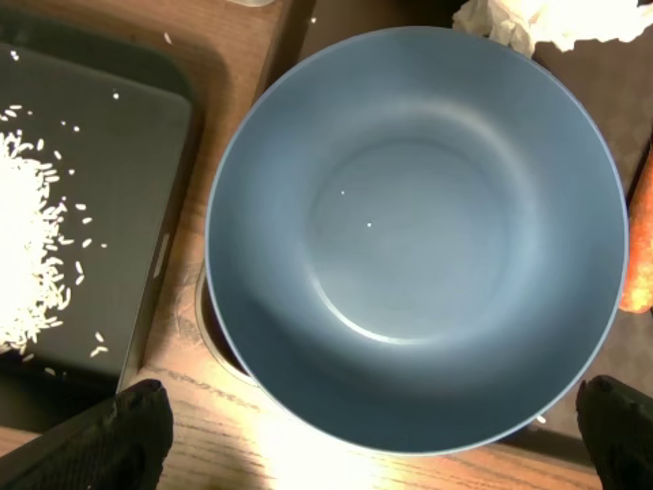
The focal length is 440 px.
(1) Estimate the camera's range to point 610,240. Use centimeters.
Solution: ~20.6 centimeters
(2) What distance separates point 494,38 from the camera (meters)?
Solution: ~0.234 meters
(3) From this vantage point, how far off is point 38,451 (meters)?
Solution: ~0.067 meters
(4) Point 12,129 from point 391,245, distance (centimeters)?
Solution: ~21.2 centimeters
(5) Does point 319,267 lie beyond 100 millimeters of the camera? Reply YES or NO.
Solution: YES
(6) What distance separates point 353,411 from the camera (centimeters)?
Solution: ~22.3 centimeters
